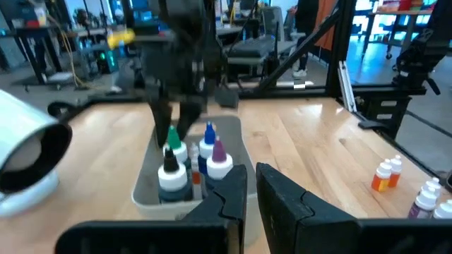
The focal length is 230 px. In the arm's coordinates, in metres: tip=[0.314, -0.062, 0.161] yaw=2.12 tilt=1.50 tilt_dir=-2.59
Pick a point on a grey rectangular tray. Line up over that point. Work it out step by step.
Grey rectangular tray: at (156, 211)
Spot straight below the gripper: below the image
Gap right in the image ≈ -0.077 m
Gap up in the image ≈ 0.070 m
Image right, in the arm's axes = (cos(yaw), sin(yaw)) = (cos(2.12), sin(2.12)) = (-0.522, 0.853)
Image up, in the arm's axes = (-sin(yaw), cos(yaw)) = (-0.853, -0.522)
Move = gap right × image right + gap up × image up = -0.077 × (-0.522, 0.853) + 0.070 × (-0.853, -0.522) = (-0.020, -0.102) m
New position = tip + move = (0.314, -0.062) + (-0.020, -0.102) = (0.294, -0.164) m
Distance to move = √((-0.020)² + (-0.102)²) = 0.104 m
Lined up before moving (within 0.02 m)? 0.104 ≥ 0.02, so no
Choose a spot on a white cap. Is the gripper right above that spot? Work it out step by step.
White cap: at (173, 180)
Spot straight below the gripper: below the image
Gap right in the image ≈ -0.064 m
Gap up in the image ≈ 0.092 m
Image right, in the arm's axes = (cos(yaw), sin(yaw)) = (cos(2.12), sin(2.12)) = (-0.522, 0.853)
Image up, in the arm's axes = (-sin(yaw), cos(yaw)) = (-0.853, -0.522)
Move = gap right × image right + gap up × image up = -0.064 × (-0.522, 0.853) + 0.092 × (-0.853, -0.522) = (-0.045, -0.103) m
New position = tip + move = (0.314, -0.062) + (-0.045, -0.103) = (0.269, -0.165) m
Distance to move = √((-0.045)² + (-0.103)²) = 0.112 m
Lined up (within 0.02 m)? 0.112 ≥ 0.02, so no
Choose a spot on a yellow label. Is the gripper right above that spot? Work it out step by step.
Yellow label: at (385, 180)
Spot straight below the gripper: below the image
Gap right in the image ≈ 0.213 m
Gap up in the image ≈ 0.174 m
Image right, in the arm's axes = (cos(yaw), sin(yaw)) = (cos(2.12), sin(2.12)) = (-0.522, 0.853)
Image up, in the arm's axes = (-sin(yaw), cos(yaw)) = (-0.853, -0.522)
Move = gap right × image right + gap up × image up = 0.213 × (-0.522, 0.853) + 0.174 × (-0.853, -0.522) = (-0.260, 0.091) m
New position = tip + move = (0.314, -0.062) + (-0.260, 0.091) = (0.054, 0.029) m
Distance to move = √((-0.260)² + 0.091²) = 0.275 m
Lined up (within 0.02 m)? 0.275 ≥ 0.02, so no
